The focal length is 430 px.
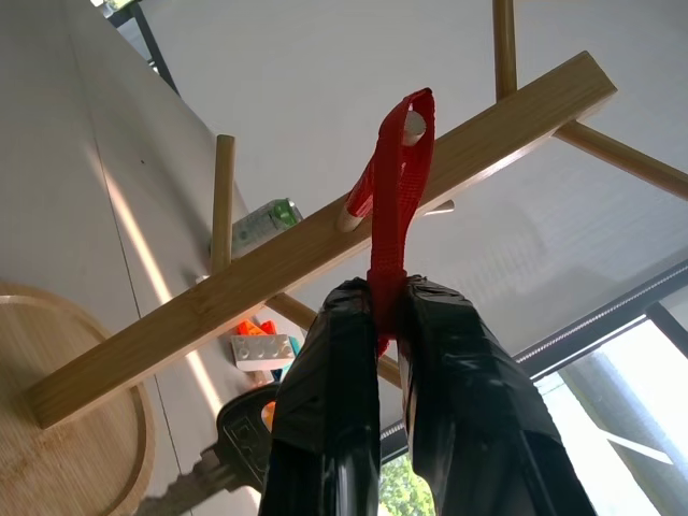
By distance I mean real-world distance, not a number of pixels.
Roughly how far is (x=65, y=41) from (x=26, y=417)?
43.7cm

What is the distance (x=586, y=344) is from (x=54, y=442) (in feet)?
3.01

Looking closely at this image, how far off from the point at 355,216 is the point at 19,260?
0.641 ft

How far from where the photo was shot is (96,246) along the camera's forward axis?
12.04 inches

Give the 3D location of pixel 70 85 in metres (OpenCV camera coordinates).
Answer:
(-0.257, -0.165, 0.404)

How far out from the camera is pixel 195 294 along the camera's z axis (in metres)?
0.18

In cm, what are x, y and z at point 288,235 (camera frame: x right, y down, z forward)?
(-2.1, -0.9, 18.1)

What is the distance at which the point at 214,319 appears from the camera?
0.591 feet

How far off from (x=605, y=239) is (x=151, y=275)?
83.8 cm

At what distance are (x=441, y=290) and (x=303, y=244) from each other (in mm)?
102

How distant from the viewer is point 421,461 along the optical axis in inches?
2.72

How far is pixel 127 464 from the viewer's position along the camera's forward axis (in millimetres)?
216

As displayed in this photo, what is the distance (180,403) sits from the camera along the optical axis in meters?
0.30

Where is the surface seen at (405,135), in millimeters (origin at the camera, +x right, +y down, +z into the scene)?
(16, -29, 102)

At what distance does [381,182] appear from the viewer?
0.312ft

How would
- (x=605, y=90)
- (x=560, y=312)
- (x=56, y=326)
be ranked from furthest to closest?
(x=560, y=312) > (x=56, y=326) > (x=605, y=90)

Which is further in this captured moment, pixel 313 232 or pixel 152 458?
pixel 152 458

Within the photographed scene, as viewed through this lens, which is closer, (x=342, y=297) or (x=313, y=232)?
(x=342, y=297)

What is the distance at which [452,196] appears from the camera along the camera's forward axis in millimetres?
177

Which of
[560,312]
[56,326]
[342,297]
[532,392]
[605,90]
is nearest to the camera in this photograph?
[532,392]

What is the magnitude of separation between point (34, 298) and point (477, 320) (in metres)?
0.23

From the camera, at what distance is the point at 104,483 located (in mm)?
199

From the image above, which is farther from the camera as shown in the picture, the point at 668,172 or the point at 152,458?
the point at 152,458
